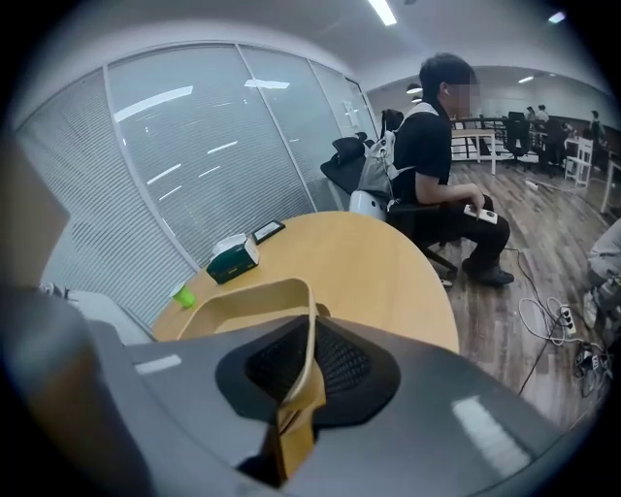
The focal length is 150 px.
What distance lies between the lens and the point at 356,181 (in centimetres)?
88.9

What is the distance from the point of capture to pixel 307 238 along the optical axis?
1.549ft

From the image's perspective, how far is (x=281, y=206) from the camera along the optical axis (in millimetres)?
1170

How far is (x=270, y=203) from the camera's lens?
109.1 centimetres

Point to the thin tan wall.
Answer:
(309, 341)

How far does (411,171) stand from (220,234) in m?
1.08

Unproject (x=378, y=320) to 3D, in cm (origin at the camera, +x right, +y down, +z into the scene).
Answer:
(9.0, 10.3, 17.8)

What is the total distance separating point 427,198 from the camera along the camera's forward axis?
1.671ft

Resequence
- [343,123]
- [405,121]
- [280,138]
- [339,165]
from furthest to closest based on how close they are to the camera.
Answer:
[343,123]
[280,138]
[339,165]
[405,121]

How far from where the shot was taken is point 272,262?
432 mm

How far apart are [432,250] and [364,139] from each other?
6.645 ft

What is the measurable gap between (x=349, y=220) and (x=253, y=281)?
0.34 metres

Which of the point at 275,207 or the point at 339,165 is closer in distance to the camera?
the point at 339,165

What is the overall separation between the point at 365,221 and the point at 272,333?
39.5 centimetres

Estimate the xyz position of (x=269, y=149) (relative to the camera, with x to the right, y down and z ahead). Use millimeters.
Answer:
(-351, -776, 1028)

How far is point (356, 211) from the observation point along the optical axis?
29.32 inches

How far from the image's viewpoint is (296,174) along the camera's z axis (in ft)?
4.08

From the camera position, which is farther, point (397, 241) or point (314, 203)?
point (314, 203)
